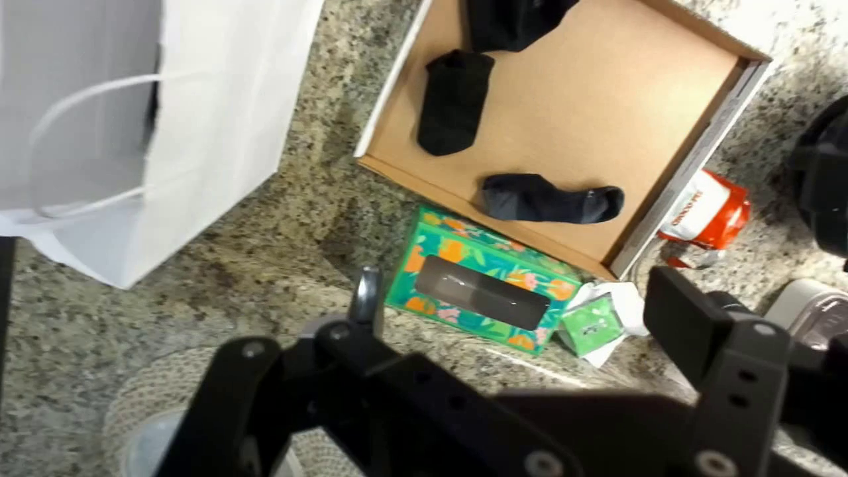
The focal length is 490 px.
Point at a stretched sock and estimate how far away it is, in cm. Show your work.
Location: (460, 68)
Endpoints: (440, 155), (463, 51)
Apparent size = √((463 - 440)² + (155 - 51)²) = 107 px
Real size ≈ 12.9 cm
Distance = focal length × real size / apparent size = 490 × 12.9 / 107 = 59.1 cm
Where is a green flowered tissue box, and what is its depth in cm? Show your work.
Location: (472, 277)
Endpoints: (405, 254), (564, 313)
Apparent size = √((564 - 405)² + (313 - 254)²) = 170 px
Real size ≈ 22.4 cm
Distance = focal length × real size / apparent size = 490 × 22.4 / 170 = 64.6 cm
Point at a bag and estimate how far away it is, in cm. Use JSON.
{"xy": [193, 80], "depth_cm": 33.3}
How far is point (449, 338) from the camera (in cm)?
63.4
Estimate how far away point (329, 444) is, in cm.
65.8
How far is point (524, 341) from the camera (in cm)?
65.5
